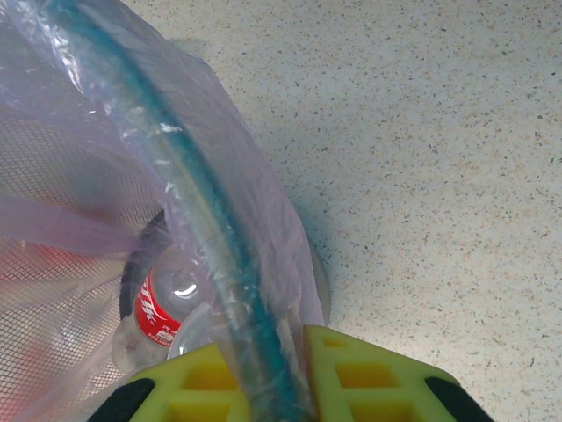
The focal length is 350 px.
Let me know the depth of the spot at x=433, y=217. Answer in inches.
approx. 12.1 inches

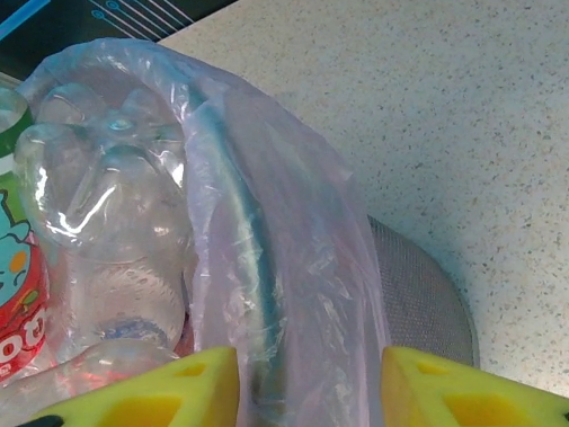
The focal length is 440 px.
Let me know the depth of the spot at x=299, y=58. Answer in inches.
approx. 19.7 inches

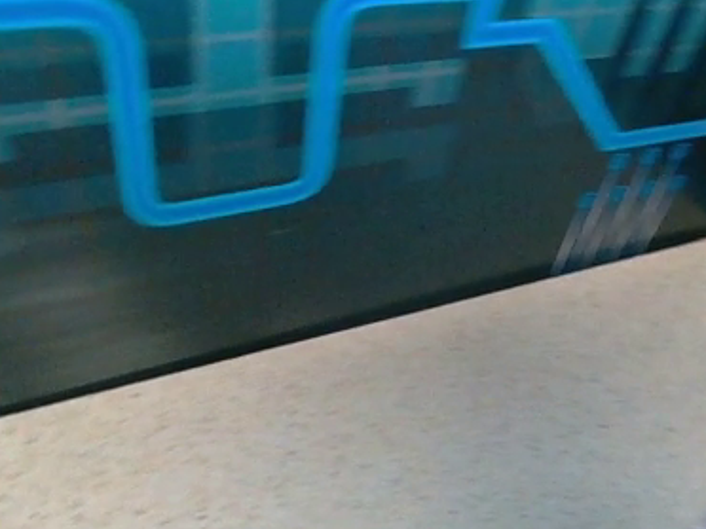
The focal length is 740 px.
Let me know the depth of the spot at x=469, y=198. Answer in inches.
approx. 23.1 inches

